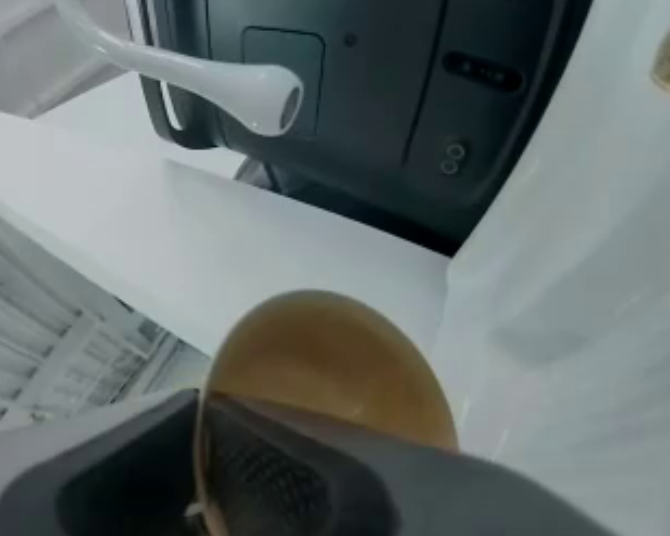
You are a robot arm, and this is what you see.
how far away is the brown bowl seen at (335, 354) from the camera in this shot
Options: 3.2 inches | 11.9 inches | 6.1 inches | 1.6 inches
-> 6.1 inches
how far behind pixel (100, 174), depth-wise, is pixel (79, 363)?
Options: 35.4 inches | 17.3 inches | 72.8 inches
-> 72.8 inches
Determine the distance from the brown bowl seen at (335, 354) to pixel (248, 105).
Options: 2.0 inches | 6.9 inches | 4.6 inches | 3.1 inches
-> 4.6 inches
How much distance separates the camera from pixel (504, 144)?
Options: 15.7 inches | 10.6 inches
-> 15.7 inches
